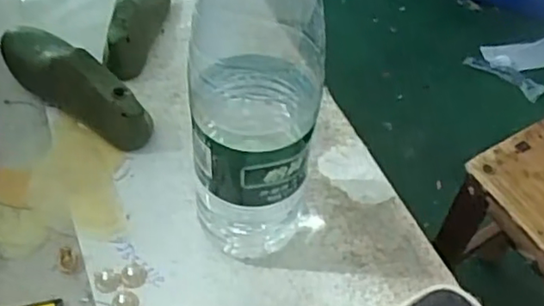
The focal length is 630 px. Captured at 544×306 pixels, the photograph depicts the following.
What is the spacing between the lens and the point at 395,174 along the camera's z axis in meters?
1.32

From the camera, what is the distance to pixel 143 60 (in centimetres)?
64.5

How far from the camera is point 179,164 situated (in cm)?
58.8

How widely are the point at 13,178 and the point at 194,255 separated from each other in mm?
184

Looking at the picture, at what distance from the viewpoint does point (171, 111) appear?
623mm

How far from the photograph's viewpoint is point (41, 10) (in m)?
0.69

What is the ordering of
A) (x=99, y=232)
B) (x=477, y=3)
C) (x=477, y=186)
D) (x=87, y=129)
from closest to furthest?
(x=99, y=232) < (x=87, y=129) < (x=477, y=186) < (x=477, y=3)

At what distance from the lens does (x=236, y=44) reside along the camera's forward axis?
17.76 inches

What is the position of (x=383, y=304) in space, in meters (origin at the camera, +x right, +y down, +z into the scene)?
(0.091, 0.123, 0.518)

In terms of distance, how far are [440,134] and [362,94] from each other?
19.7 centimetres

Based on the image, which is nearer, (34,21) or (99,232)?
(99,232)

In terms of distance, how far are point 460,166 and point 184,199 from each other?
2.934ft

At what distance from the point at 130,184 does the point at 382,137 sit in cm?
87.7

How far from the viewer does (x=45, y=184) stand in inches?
22.52

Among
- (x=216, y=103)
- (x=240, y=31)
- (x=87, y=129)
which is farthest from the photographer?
(x=87, y=129)

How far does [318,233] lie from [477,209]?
0.43 m

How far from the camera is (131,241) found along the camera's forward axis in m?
0.54

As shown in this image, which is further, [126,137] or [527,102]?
[527,102]

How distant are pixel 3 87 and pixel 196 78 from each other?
259mm

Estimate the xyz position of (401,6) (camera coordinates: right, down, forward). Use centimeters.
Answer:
(32.7, -37.0, 157.4)

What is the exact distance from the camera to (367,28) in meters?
1.55

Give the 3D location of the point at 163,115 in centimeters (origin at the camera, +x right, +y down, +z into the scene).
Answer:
(-10.6, -3.7, 62.0)

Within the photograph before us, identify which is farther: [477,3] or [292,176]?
[477,3]
